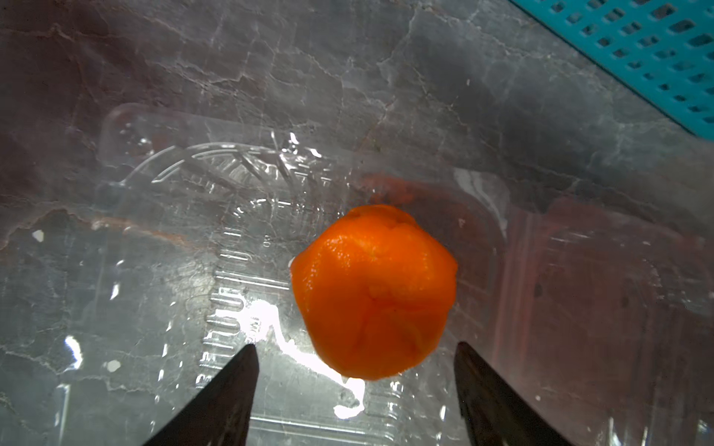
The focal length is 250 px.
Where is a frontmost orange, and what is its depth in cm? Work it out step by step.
Pixel: (375, 274)
Edges: (315, 348), (435, 239)
Span in the image = sqrt((435 - 315)^2 + (348 - 239)^2) = 162 px
Physical span ≈ 6.6 cm
Depth = focal length * physical span / span in the image = 250 * 6.6 / 162 = 10.2 cm
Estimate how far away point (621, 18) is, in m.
0.121
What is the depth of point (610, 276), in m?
0.160
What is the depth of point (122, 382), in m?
0.146
